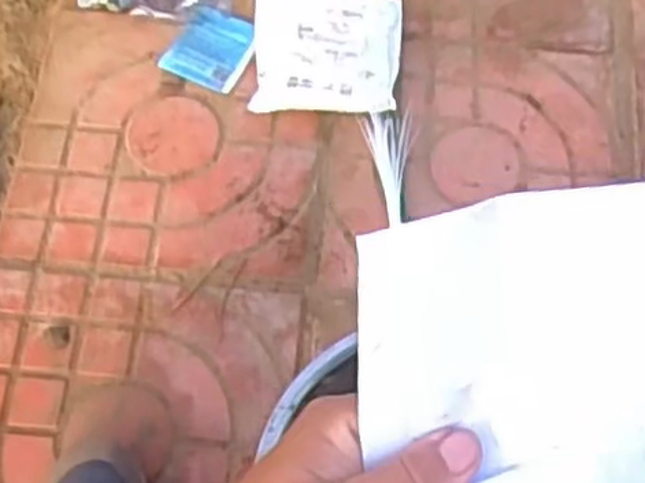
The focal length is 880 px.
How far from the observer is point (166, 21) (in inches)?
37.17

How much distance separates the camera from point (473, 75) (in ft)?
3.00

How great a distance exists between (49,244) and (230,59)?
0.853 ft

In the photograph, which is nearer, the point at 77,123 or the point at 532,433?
the point at 532,433

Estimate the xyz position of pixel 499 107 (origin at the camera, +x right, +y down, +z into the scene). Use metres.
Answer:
(0.181, -0.138, 0.899)

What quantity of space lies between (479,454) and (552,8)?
0.73 m

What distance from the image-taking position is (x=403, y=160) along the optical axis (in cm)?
86.9

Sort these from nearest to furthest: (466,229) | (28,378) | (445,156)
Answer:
(466,229) < (28,378) < (445,156)

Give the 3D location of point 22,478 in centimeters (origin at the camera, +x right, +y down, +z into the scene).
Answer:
(-25.1, 19.9, 76.0)

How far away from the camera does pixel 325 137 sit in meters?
0.89

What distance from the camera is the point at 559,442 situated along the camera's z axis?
31.9 centimetres

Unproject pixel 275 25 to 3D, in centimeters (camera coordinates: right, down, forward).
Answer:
(-4.8, -22.4, 92.0)

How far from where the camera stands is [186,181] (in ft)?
2.87

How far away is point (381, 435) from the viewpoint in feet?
1.04

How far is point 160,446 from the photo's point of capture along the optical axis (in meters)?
0.78

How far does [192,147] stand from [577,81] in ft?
1.32

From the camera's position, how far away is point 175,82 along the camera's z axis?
91.4 cm

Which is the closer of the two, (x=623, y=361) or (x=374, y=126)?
(x=623, y=361)

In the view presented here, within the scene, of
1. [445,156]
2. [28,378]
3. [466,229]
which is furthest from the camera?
[445,156]

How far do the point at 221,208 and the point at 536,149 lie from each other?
31.9cm

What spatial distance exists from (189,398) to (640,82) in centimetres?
55.4

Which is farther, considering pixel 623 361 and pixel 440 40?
pixel 440 40

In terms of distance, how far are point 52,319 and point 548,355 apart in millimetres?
596
